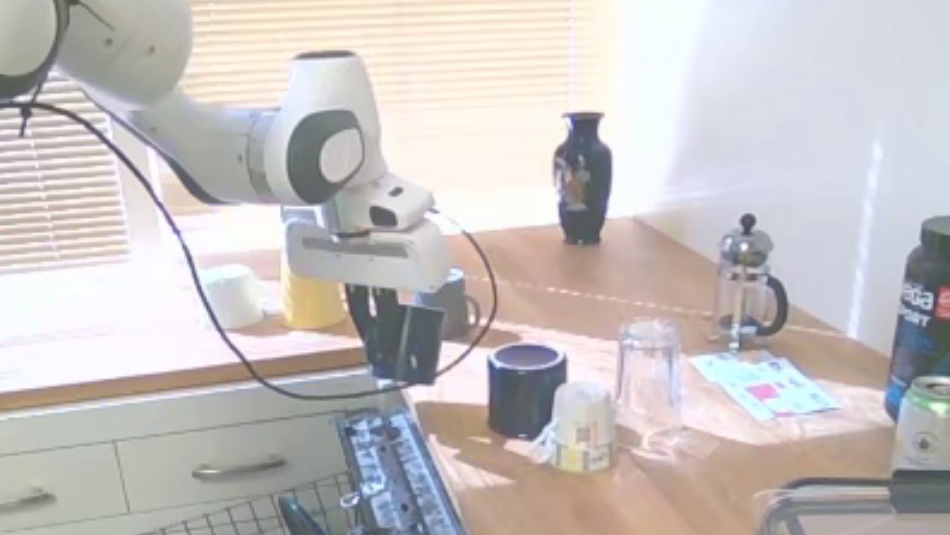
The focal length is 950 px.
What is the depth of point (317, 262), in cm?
107.9
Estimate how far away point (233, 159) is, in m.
0.901
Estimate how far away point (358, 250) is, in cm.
104.1
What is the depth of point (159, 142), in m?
0.879
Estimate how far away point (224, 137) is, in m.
0.906
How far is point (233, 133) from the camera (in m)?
0.903
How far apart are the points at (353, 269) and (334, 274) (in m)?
0.030
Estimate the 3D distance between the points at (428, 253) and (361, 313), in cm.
14.0
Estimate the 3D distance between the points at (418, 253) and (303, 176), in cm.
16.3
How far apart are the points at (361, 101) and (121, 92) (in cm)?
29.0
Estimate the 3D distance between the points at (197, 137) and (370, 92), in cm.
18.0
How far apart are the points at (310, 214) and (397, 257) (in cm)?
12.4
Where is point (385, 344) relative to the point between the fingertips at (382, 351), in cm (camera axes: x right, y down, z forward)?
0.4, -0.8, -2.4
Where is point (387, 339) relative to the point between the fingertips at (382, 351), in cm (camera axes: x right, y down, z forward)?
0.7, -1.3, -2.8
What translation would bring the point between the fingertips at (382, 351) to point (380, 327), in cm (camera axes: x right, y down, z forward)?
-0.1, -2.7, -3.4
